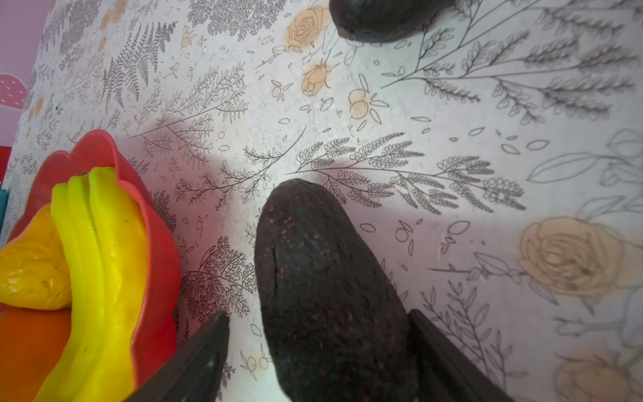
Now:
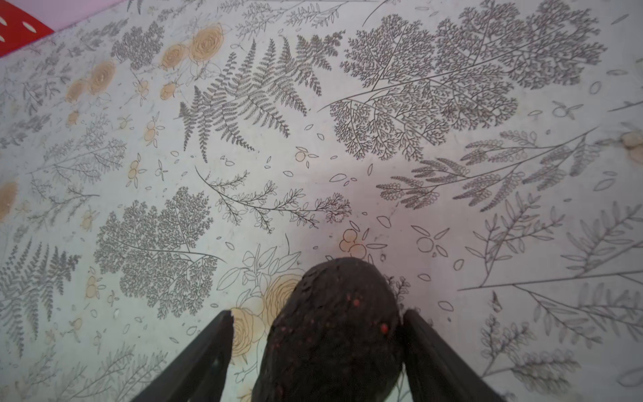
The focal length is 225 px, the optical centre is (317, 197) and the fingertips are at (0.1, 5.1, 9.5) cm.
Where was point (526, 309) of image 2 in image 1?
out of view
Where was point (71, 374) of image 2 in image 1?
[172, 99]
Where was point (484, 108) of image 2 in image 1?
out of view
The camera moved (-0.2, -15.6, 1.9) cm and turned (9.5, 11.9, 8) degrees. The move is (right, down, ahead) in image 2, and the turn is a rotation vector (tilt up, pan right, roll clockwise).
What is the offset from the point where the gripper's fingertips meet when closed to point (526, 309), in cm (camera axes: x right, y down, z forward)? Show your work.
Match in image 1: out of view, so can't triangulate
Depth by eye ≈ 10.5 cm
Right of the camera ≈ 9.8 cm
Down from the camera ≈ 4.9 cm
From the fingertips = (right, down, depth) - fingertips = (9.8, 4.9, 10.5) - (0.1, 5.1, 9.5) = (9.7, -0.2, 1.0) cm
Between the fingers? no
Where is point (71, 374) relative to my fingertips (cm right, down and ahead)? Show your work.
Match in image 1: (172, 99)
Lens distortion: small, but non-square pixels can throw off triangulation
Depth by eye ≈ 17.1 cm
Right of the camera ≈ -18.8 cm
Down from the camera ≈ 12.6 cm
From the fingertips = (right, down, depth) - fingertips = (-18.8, 12.6, 17.1) - (0.1, 5.1, 9.5) = (-18.9, 7.5, 7.6) cm
Between the fingers? no
